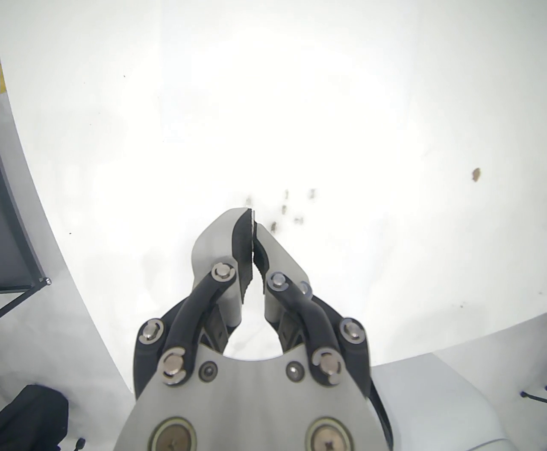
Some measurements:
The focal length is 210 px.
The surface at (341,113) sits 0.163 m from the camera.
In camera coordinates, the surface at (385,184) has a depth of 0.186 m.
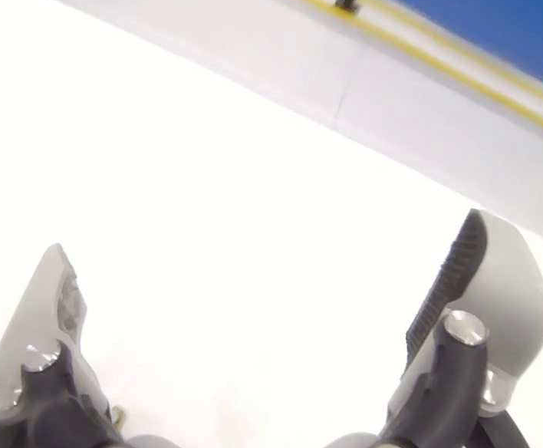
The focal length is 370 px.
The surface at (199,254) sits 0.336 m from the camera.
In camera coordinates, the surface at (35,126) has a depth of 0.353 m.
